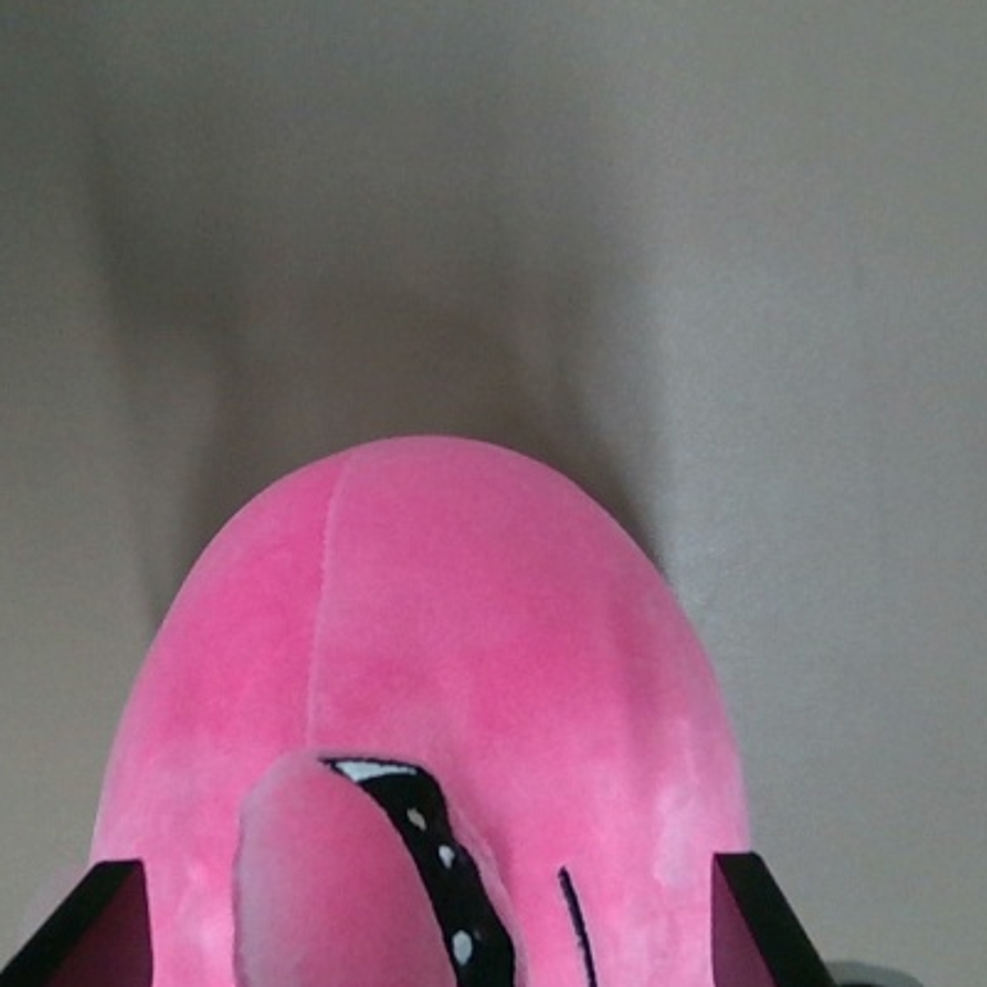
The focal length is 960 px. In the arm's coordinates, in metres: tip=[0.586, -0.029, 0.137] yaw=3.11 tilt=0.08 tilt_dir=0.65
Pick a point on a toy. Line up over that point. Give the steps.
Toy: at (442, 719)
Going straight down, the gripper lands at: (431, 872)
Error right in the image ≈ 0.001 m
Error up in the image ≈ 0.023 m
Image right, in the arm's axes = (cos(yaw), sin(yaw)) = (cos(3.11), sin(3.11)) = (-1.000, 0.032)
Image up, in the arm's axes = (-sin(yaw), cos(yaw)) = (-0.032, -1.000)
Move = error right × image right + error up × image up = 0.001 × (-1.000, 0.032) + 0.023 × (-0.032, -1.000) = (-0.002, -0.023) m
New position = tip + move = (0.586, -0.029) + (-0.002, -0.023) = (0.584, -0.052) m
Distance to move = √((-0.002)² + (-0.023)²) = 0.023 m
Lined up to begin with (within 0.02 m)? 0.023 ≥ 0.02, so no
